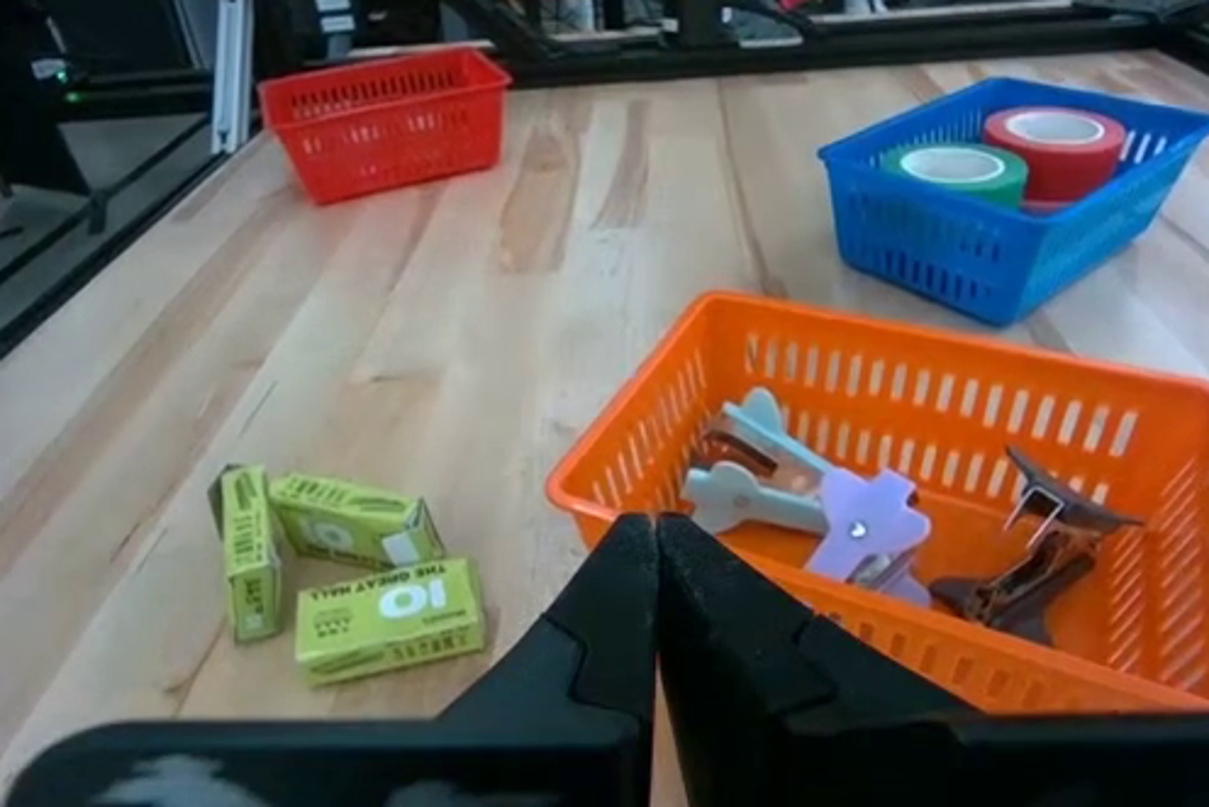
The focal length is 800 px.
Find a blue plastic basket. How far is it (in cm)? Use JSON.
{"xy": [1017, 220], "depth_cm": 30.5}
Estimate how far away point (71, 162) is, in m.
2.91
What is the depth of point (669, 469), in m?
0.26
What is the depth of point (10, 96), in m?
2.85
